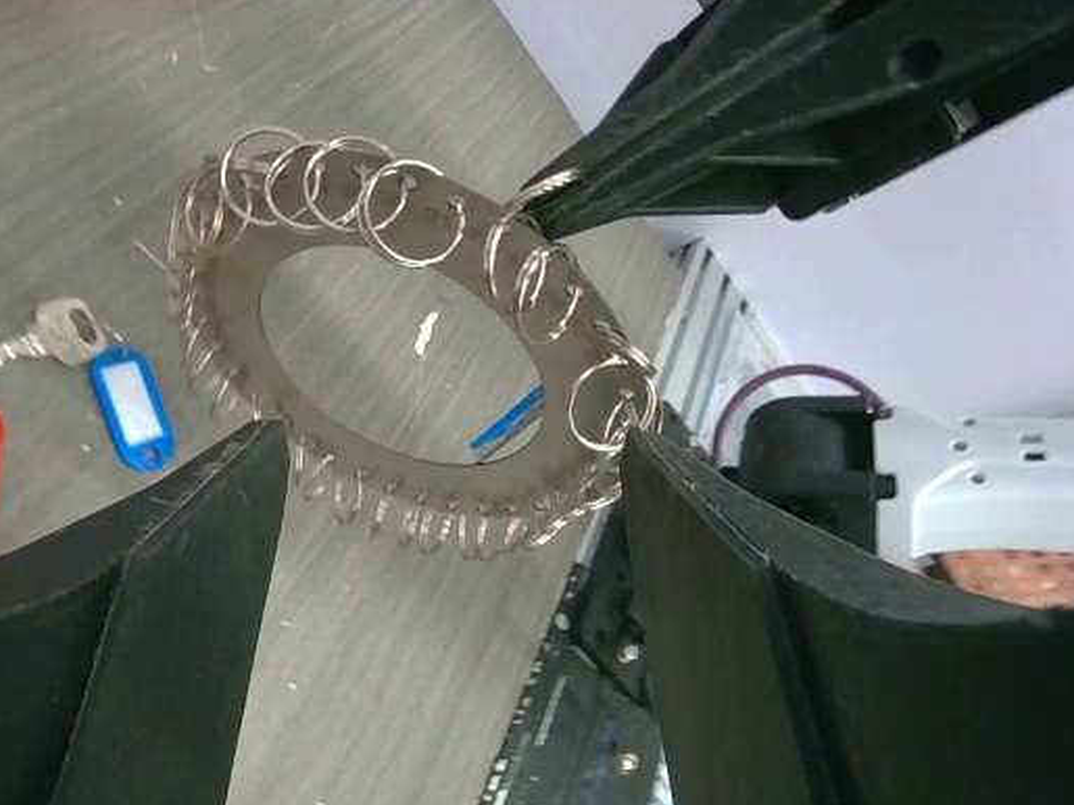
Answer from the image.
### Is the blue-tagged key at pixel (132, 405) small enough across to fit between gripper fingers set to 1 cm? Return a boolean.
false

### To be horizontally centred in the wrist-camera photo, does the blue-tagged key need to move right or left?
right

